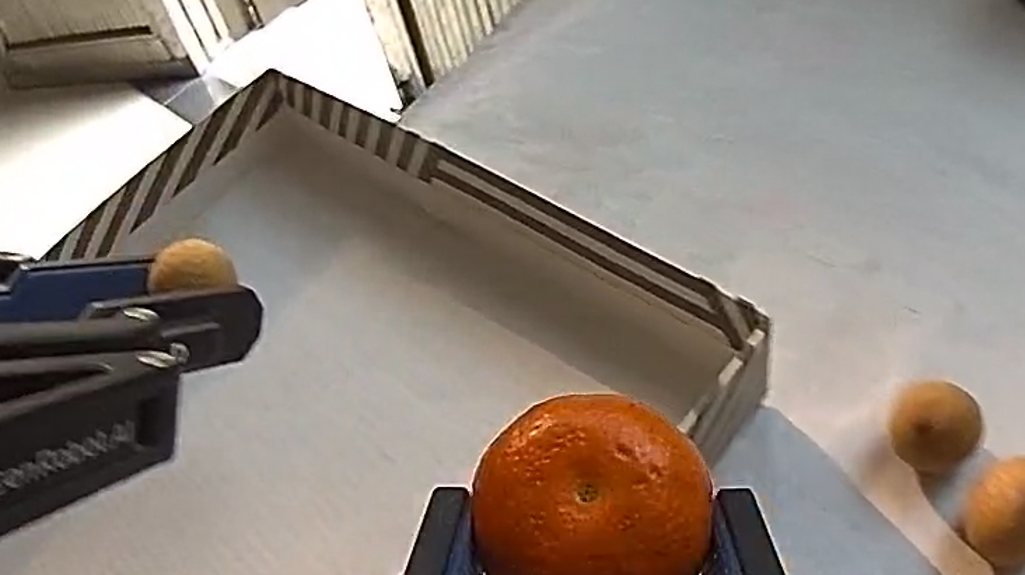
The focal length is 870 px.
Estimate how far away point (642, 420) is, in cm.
11.3
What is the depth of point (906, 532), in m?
0.208
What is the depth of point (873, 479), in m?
0.219
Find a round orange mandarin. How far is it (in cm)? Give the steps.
Location: (594, 516)
Edges: (472, 515), (713, 515)
Span in pixels = 713 - 472 = 241 px
Physical span ~ 3.1 cm
Distance from the camera = focal length * physical span / span in pixels = 870 * 3.1 / 241 = 11.2 cm
